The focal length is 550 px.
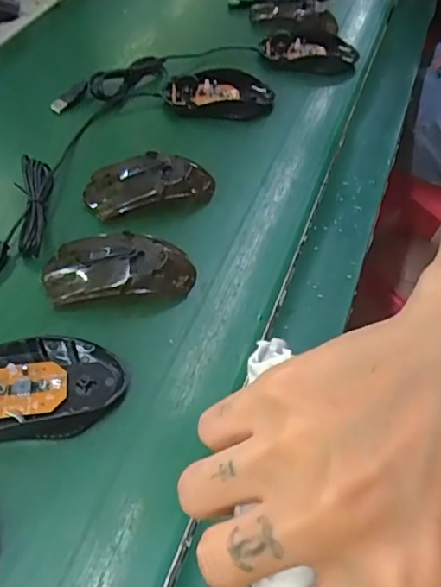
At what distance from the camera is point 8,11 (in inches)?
25.22

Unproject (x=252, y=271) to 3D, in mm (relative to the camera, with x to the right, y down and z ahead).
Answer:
(26, -18, 439)

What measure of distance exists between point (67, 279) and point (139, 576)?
8.01 inches

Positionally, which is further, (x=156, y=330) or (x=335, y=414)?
(x=156, y=330)

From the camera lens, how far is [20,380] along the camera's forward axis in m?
0.360

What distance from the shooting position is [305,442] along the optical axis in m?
0.158

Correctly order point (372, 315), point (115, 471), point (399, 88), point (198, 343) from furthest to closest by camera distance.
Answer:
point (372, 315) → point (399, 88) → point (198, 343) → point (115, 471)

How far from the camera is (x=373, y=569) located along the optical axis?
14.1 cm

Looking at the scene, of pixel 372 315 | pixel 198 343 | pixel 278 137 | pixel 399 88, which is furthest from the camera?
pixel 372 315

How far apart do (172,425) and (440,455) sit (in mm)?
233

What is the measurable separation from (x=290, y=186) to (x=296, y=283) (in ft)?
0.362

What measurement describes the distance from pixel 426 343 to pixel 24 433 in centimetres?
26.9

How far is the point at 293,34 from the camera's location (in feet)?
2.023

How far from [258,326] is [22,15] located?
1.727 feet

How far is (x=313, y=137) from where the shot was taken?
1.781 ft

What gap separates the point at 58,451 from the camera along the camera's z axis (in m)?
0.343

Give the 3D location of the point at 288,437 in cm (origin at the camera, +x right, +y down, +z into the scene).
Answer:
(2.0, 4.2, 16.2)

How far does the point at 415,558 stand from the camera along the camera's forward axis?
0.138 metres

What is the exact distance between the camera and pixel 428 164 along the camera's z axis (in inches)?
33.63

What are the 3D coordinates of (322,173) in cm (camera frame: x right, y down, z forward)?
(9.9, -11.6, 52.3)

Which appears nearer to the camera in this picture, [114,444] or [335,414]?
[335,414]

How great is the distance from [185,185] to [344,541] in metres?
0.361

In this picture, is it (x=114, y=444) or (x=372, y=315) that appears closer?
(x=114, y=444)
